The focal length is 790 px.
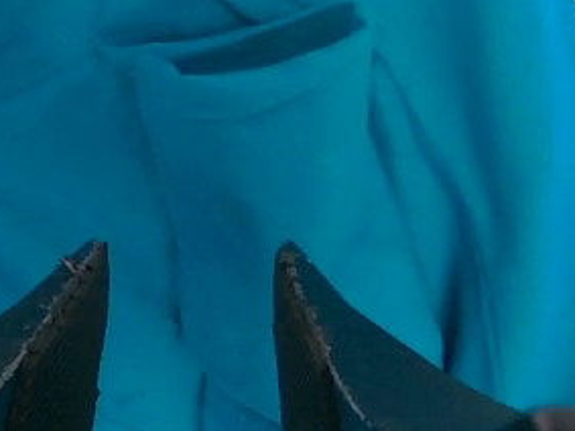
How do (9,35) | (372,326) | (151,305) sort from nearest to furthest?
1. (372,326)
2. (9,35)
3. (151,305)

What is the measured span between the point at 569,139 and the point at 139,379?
132 millimetres

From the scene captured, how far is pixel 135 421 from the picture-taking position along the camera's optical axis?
0.706 feet

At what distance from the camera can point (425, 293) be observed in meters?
0.22

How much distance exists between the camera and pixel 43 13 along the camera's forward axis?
188 mm

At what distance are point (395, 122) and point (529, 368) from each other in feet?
0.26

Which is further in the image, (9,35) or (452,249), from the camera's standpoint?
(452,249)

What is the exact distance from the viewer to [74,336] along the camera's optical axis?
11.2 centimetres

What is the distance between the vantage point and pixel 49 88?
0.19 metres

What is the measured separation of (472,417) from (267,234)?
12.8 cm

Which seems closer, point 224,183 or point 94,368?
point 94,368

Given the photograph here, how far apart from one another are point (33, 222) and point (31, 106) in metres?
0.03

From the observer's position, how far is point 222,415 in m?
0.22

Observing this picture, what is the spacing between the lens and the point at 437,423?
76 millimetres

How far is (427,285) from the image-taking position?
0.22 meters

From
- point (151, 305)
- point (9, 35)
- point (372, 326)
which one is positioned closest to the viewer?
point (372, 326)

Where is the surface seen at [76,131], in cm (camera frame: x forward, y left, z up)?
(19.6, 5.3, 2.1)

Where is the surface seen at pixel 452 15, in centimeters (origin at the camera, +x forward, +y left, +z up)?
(20.1, -4.1, 5.1)

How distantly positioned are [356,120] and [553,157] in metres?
0.06

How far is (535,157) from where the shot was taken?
0.22m

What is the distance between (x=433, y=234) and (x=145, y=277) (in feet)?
0.26

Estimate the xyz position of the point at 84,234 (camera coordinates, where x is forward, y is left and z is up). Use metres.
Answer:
(0.202, 0.053, -0.005)
